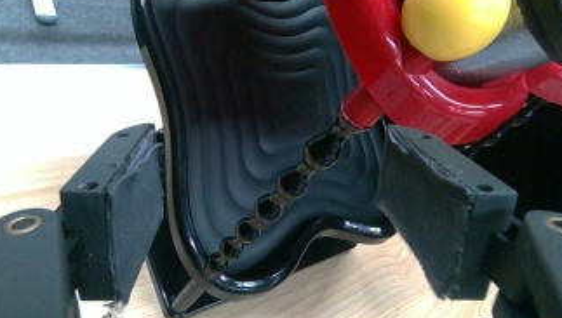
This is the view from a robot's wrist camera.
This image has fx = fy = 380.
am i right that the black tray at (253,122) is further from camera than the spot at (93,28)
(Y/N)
N

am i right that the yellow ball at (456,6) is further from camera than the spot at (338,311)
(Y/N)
N

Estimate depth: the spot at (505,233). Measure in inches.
About 3.0 inches from the camera.

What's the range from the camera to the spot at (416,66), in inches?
5.5 inches from the camera.

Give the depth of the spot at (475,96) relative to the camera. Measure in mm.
Maybe 155 millimeters.

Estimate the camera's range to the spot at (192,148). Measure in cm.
It's roughly 30.3 centimeters from the lens.

